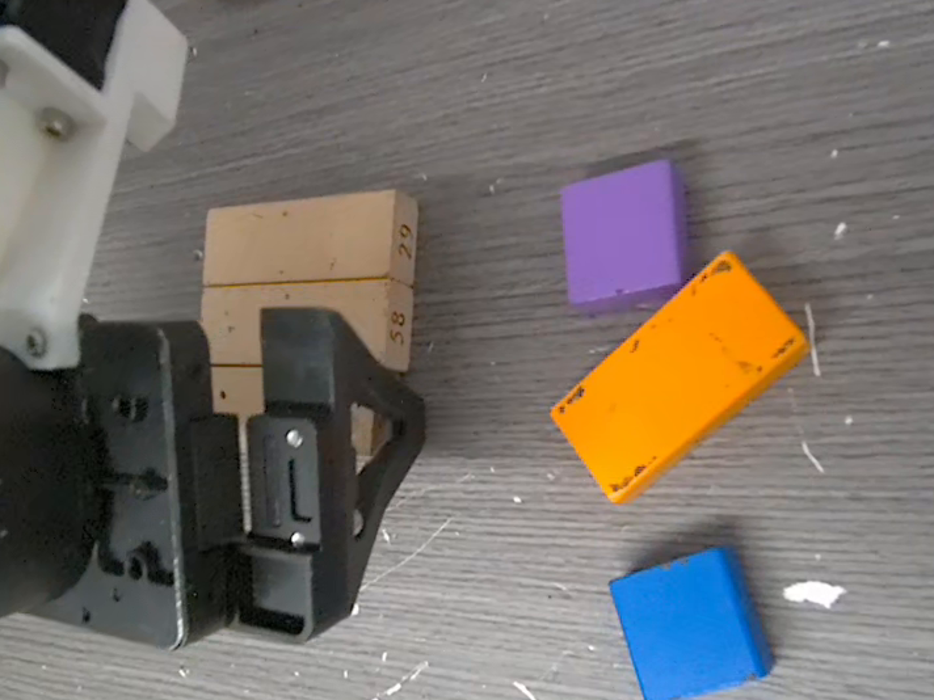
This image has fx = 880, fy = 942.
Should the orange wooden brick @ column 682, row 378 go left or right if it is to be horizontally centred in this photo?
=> Left
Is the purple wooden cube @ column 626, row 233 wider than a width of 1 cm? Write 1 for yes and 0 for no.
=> 1
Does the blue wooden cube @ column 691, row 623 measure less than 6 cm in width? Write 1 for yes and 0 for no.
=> 1
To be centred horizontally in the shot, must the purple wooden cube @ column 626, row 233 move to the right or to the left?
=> Left
